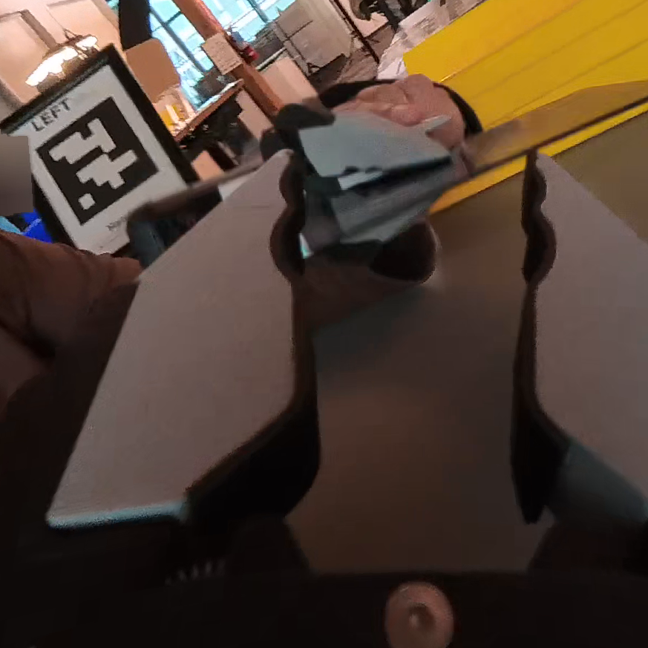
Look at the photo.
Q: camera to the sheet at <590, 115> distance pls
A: 0.179 m from the camera.
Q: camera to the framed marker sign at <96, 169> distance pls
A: 0.976 m from the camera.
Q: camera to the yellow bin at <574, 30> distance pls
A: 0.360 m from the camera.
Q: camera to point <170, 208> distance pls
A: 0.314 m from the camera.
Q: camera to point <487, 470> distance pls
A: 0.274 m from the camera.
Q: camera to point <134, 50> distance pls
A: 2.437 m from the camera.
